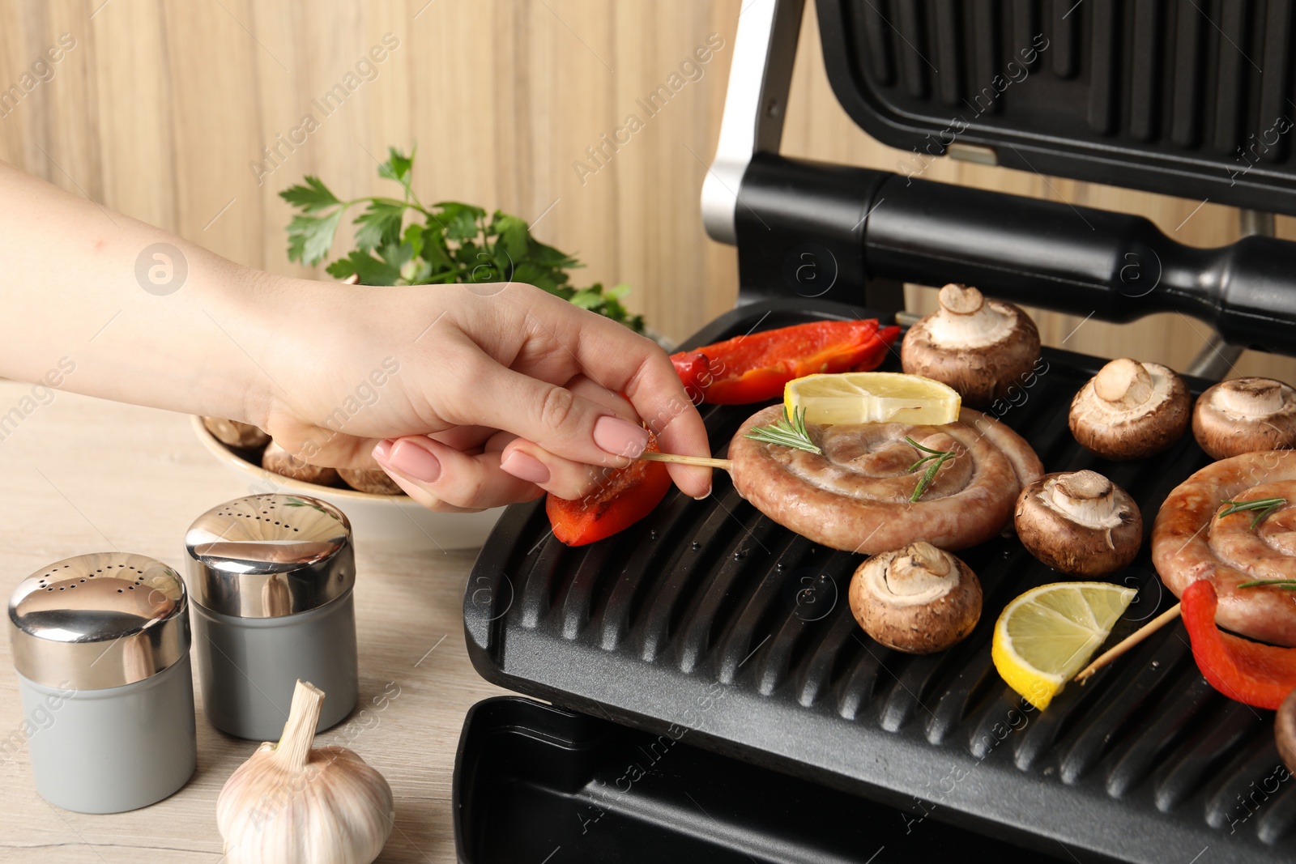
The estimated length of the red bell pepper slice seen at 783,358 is 9cm.
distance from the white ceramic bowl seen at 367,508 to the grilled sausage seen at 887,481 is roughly 23cm
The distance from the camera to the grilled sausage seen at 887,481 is 66cm.
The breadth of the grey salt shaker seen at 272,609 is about 6cm.
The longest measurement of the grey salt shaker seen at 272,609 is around 9cm.
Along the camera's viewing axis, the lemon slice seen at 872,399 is 70cm out.
